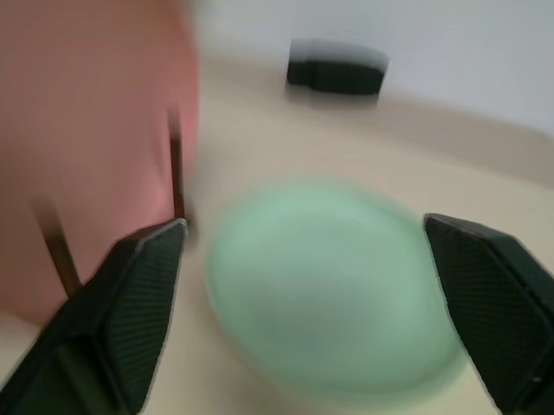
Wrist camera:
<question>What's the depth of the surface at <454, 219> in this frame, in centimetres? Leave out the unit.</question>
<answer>9.2</answer>
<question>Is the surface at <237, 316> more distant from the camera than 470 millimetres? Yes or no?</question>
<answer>No.</answer>
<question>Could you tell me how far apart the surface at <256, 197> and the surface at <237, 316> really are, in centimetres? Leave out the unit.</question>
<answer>13.1</answer>
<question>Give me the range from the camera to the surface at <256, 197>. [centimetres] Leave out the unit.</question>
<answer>32.5</answer>
